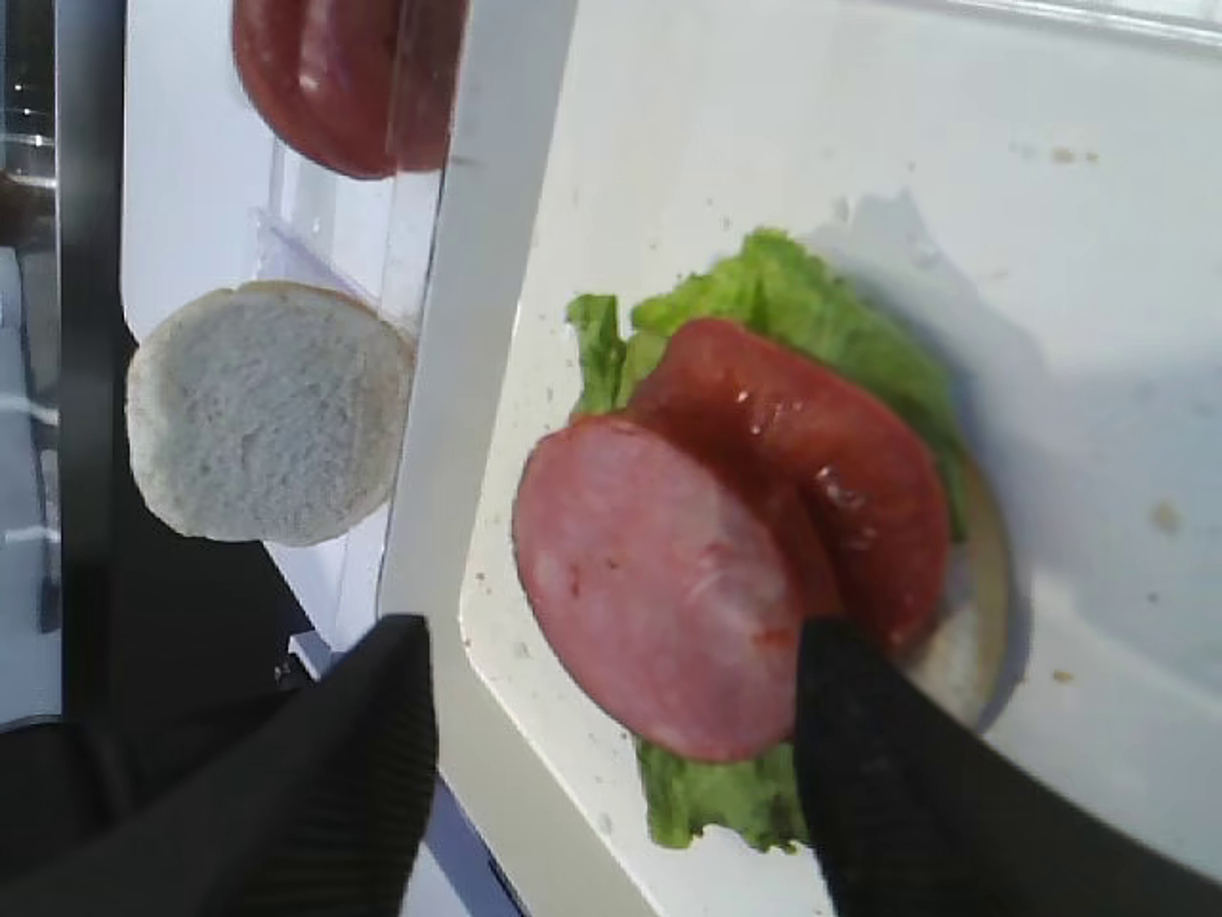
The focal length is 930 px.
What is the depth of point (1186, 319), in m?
0.13
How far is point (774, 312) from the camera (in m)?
0.15
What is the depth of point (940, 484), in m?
0.13
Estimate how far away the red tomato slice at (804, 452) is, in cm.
14.3
